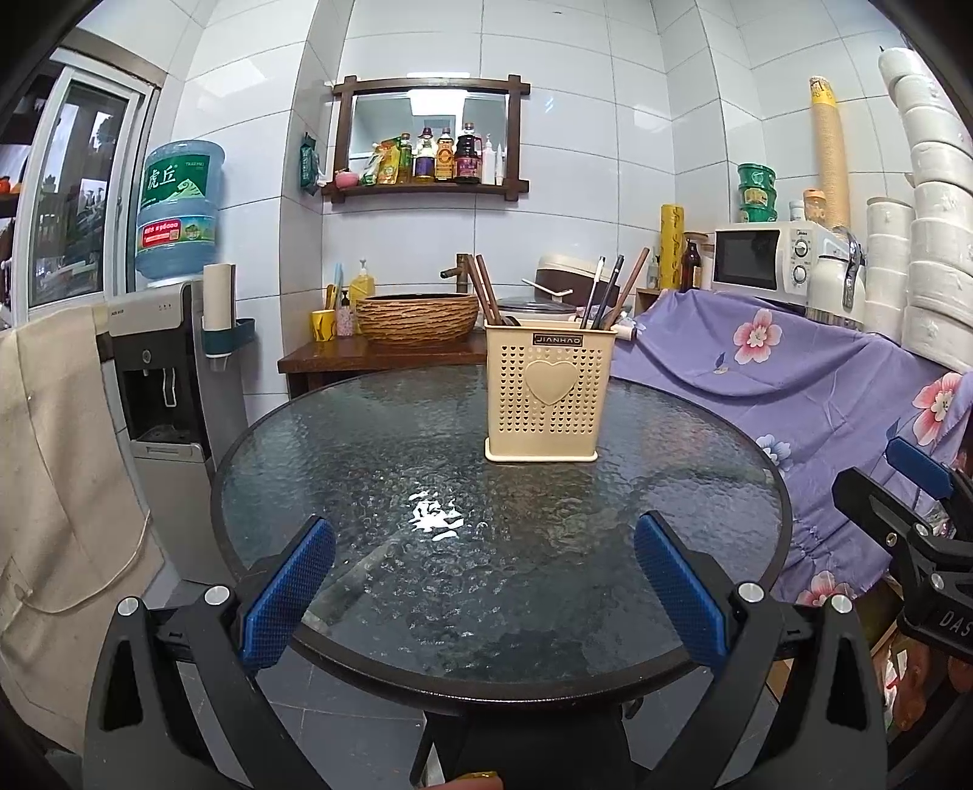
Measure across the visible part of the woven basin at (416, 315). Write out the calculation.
Physical size ≈ 14.1 cm
Edges: (416, 294), (419, 345)
Size in pixels = sqrt((419 - 416)^2 + (345 - 294)^2) = 51 px
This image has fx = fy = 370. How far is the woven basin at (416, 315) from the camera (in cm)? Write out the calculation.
Distance = focal length * physical size / size in pixels = 370 * 14.1 / 51 = 102.3 cm
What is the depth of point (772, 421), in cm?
65.3
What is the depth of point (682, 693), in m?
0.63
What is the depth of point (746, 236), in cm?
87.3
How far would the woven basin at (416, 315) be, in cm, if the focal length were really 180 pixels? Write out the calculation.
Distance = focal length * physical size / size in pixels = 180 * 14.1 / 51 = 49.8 cm
